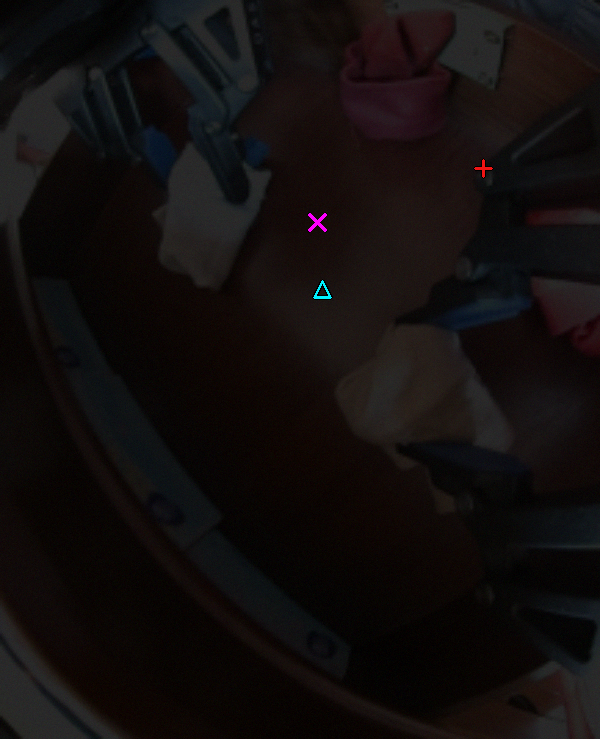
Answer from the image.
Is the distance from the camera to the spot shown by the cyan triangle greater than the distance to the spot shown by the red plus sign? Yes
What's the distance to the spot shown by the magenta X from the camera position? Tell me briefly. Looks like 0.173 m.
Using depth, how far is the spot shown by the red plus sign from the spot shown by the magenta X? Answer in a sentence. My estimate is 0.122 m.
